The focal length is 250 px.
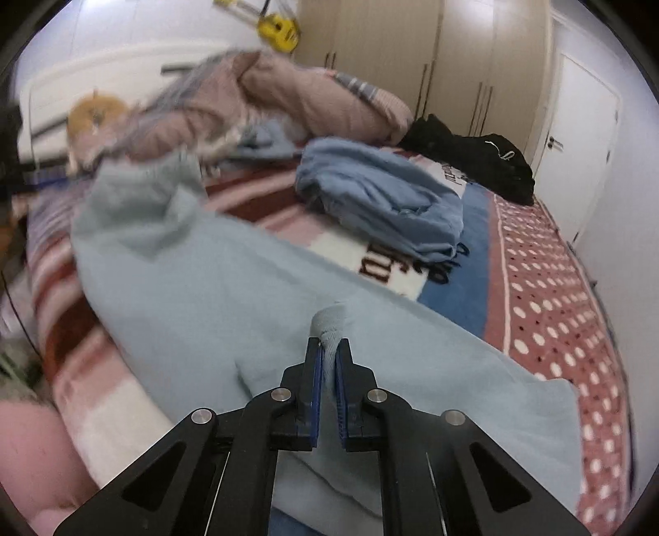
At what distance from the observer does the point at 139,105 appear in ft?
1.73

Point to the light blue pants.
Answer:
[330, 326]

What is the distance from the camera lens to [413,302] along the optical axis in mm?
221

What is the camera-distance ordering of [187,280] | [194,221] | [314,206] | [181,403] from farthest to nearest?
1. [314,206]
2. [194,221]
3. [187,280]
4. [181,403]

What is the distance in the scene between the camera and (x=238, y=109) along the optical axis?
1.902ft

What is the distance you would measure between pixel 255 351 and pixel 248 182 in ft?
1.20

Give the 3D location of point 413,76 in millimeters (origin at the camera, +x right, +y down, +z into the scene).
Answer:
(668, -1501, 1336)

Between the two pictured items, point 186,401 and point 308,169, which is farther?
point 308,169

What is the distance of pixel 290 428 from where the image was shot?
65 millimetres

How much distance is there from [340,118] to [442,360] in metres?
0.86

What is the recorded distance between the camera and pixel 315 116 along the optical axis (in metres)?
0.72

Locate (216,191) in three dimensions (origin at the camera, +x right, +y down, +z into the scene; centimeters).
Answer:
(-18.6, -15.3, 39.4)

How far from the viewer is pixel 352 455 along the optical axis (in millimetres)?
113

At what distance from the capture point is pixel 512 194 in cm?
63.9

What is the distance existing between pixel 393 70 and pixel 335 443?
7.086 ft

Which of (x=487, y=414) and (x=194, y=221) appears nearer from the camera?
(x=487, y=414)

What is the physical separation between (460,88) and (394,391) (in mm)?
2036

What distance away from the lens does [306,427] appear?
0.07m
